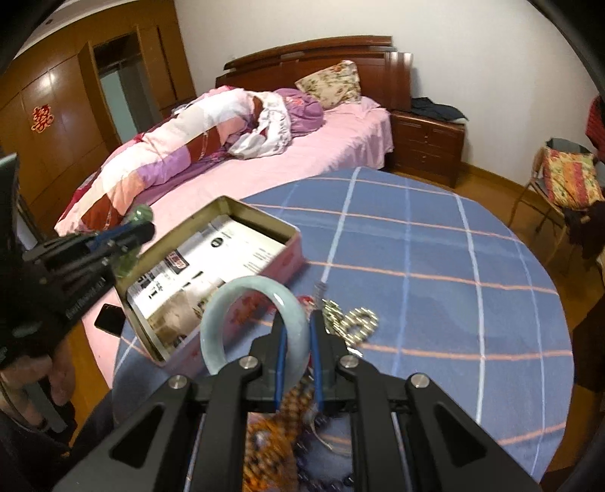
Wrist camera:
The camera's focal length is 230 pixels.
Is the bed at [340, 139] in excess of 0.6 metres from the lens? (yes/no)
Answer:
yes
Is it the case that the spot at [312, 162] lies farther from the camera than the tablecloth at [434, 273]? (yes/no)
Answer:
yes
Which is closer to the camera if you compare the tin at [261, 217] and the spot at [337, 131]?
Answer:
the tin at [261, 217]
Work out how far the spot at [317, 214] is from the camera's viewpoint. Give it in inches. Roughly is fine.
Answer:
about 13 inches
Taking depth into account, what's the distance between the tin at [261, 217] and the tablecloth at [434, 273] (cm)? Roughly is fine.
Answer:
about 22 centimetres
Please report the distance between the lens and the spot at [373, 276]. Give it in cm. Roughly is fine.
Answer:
about 24 centimetres
